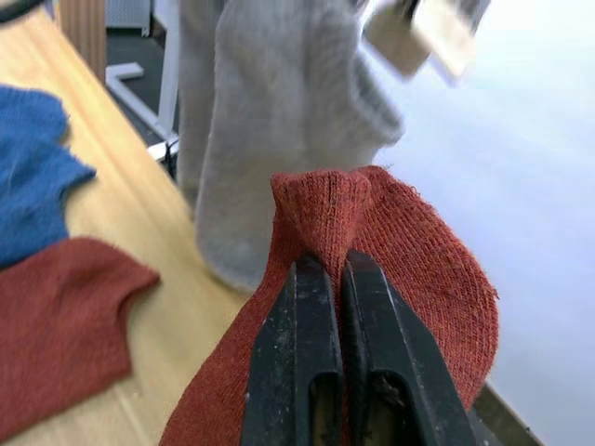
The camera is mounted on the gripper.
Operator: How far back is the surface at column 212, row 298 relative to the rust-red sock at column 372, row 242, as seen by the camera (centimeters)? No need to be exact. Answer in a sentence.
Robot: Subtracting the depth of the rust-red sock at column 372, row 242 from that of the surface at column 212, row 298 gives 14 centimeters.
Operator: Report the depth value at the surface at column 342, row 175. (Unit: centimeters) No need to be exact. Answer in a sentence.
Robot: Looking through the camera, the surface at column 342, row 175 is about 10 centimeters away.
Operator: How far apart, point to point, are the surface at column 342, row 175 and the rust-red sock at column 372, row 242 (centimeters)? No need to be exact. Answer in a sentence.
Robot: The surface at column 342, row 175 and the rust-red sock at column 372, row 242 are 2 centimeters apart.
